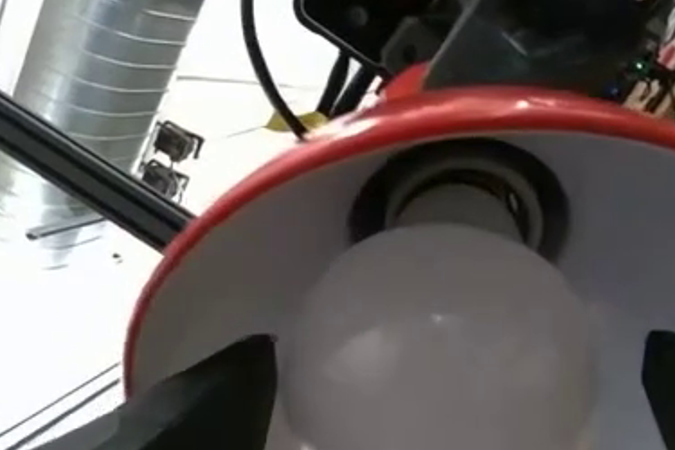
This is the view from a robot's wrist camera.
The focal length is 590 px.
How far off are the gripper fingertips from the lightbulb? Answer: 0.018 meters
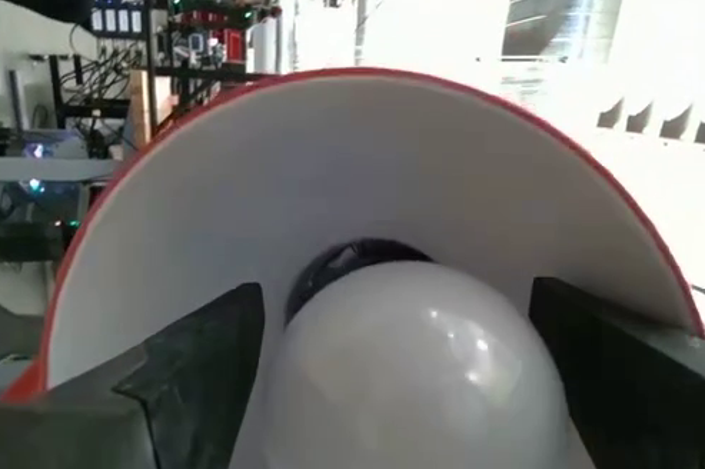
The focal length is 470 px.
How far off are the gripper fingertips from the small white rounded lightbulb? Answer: 0.033 meters
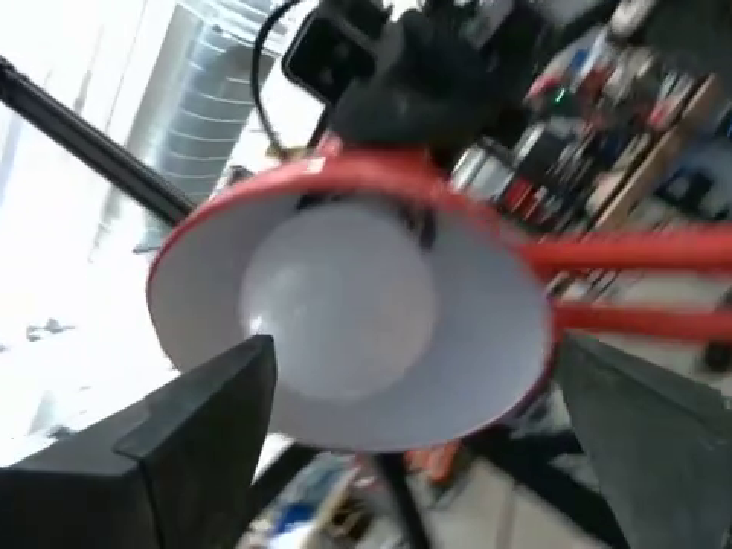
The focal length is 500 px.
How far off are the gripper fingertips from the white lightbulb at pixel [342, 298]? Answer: 0.049 meters
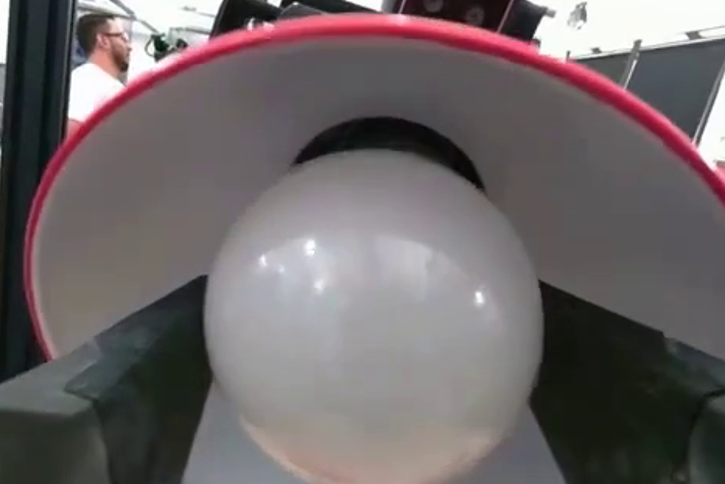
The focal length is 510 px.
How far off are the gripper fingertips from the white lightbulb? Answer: 0.041 meters
